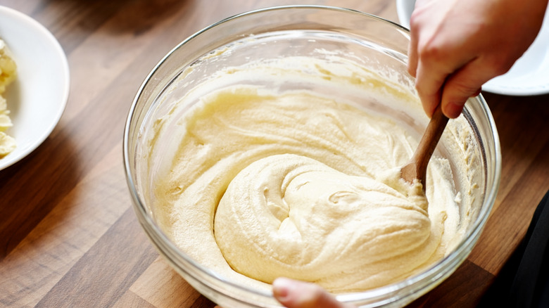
How far away from the viewer does the wooden spoon at pixel <425, 149> sit in cm?
=> The z-distance from the camera to the wooden spoon at pixel <425, 149> is 50.6 cm.
